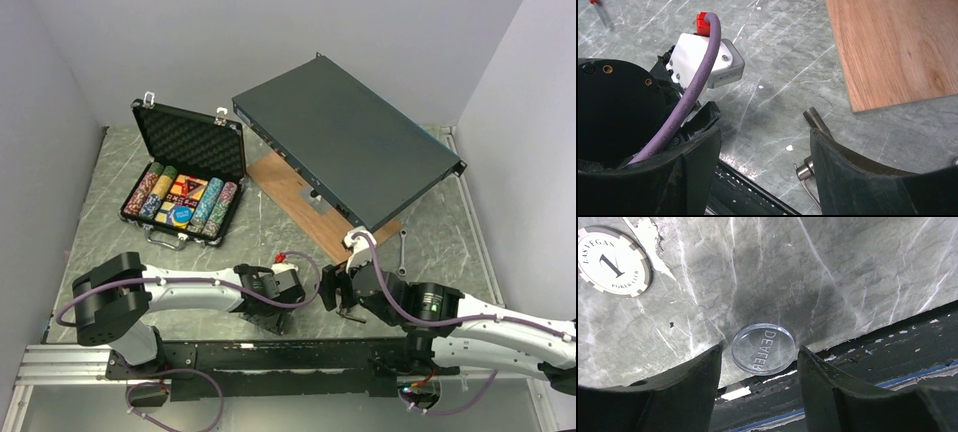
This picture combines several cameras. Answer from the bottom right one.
How much reach is still needed along the approach axis to get level with the white poker chip near <611, 261>?

1.3 centimetres

How far left/right must the TCP travel to sit in line with the white poker chip near <611, 261>?

left: 8.1 centimetres

